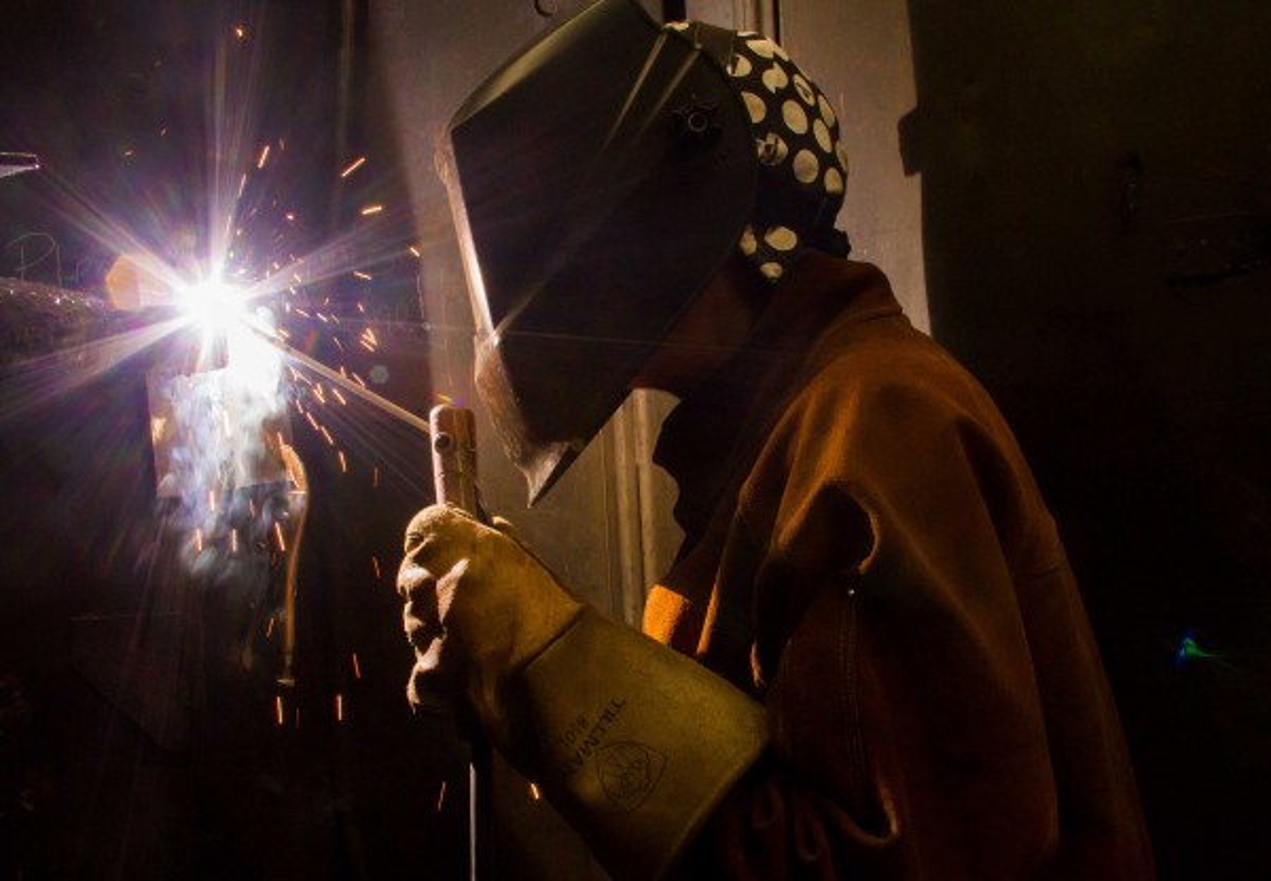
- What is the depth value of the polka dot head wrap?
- Its depth is about 785 mm.
